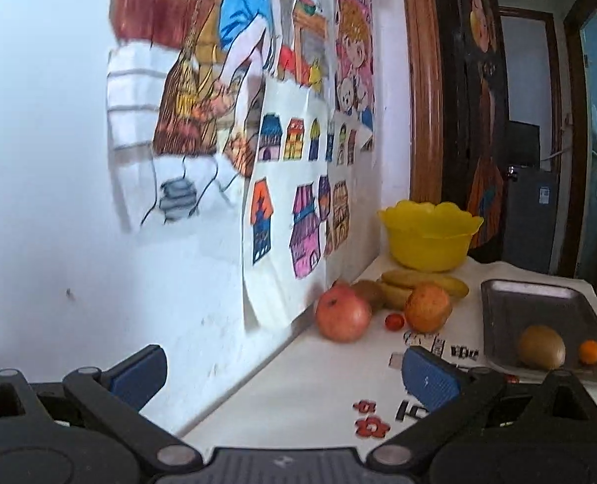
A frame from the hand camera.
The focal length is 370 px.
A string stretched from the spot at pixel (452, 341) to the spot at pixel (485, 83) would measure 113.8 centimetres.
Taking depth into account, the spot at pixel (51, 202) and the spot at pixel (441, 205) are 78.8 centimetres apart.
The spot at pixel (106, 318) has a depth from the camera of 19.9 centimetres.
